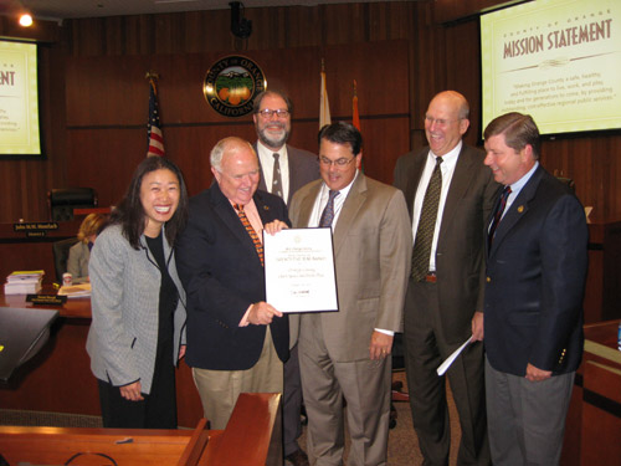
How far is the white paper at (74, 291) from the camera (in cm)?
347.4
